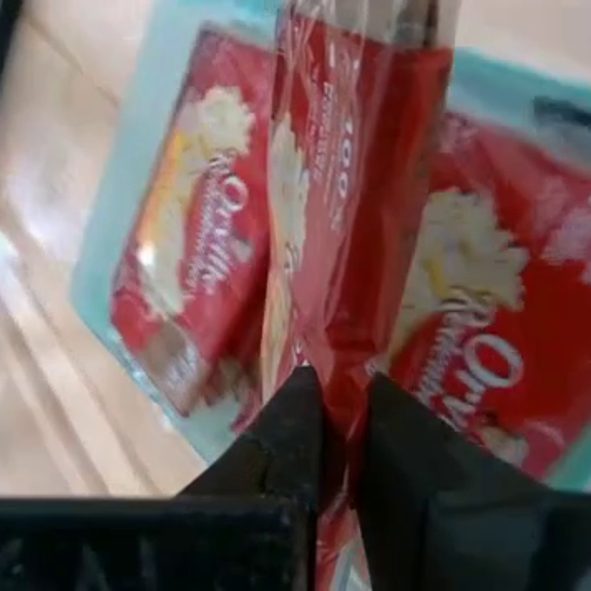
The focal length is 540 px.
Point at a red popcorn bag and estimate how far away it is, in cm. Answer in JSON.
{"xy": [190, 278], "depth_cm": 25.2}
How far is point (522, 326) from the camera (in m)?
0.147
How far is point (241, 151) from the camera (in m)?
0.232
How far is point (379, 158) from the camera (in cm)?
7.1
